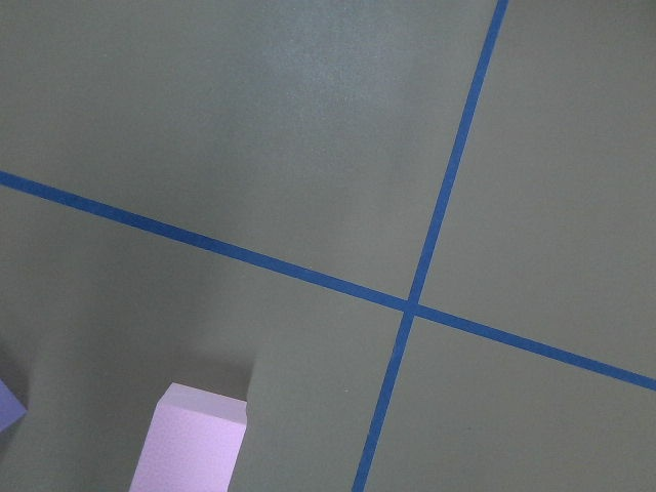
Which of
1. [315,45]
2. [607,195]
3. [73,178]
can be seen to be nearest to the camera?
[73,178]

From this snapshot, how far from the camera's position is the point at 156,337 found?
1.200 feet

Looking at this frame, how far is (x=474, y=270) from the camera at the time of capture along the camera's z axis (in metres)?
0.413

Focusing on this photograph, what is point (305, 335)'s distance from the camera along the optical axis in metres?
0.386

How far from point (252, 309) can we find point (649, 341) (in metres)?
0.369

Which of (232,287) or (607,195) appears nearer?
(232,287)

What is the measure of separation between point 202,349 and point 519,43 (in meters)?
0.384

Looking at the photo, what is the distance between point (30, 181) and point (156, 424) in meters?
0.205

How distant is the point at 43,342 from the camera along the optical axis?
352mm

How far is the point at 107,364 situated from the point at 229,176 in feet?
0.563

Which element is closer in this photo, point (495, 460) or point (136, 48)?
point (136, 48)

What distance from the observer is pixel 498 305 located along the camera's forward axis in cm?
41.6

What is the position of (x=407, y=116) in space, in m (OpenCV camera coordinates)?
(0.068, -0.110, 0.408)

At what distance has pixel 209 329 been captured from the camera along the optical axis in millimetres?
373

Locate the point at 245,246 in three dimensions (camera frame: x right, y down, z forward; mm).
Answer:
(-66, 2, 380)

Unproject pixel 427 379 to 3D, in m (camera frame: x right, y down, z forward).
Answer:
(0.085, 0.115, 0.403)

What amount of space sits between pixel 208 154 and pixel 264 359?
17.0 cm

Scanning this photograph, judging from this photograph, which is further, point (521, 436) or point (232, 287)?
point (521, 436)

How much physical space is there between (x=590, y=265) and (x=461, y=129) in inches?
6.84

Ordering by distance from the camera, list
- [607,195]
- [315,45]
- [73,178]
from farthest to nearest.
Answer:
[607,195] > [315,45] > [73,178]

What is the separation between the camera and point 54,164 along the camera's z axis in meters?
0.358

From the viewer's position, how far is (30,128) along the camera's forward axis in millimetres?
356

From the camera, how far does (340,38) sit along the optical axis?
400 millimetres
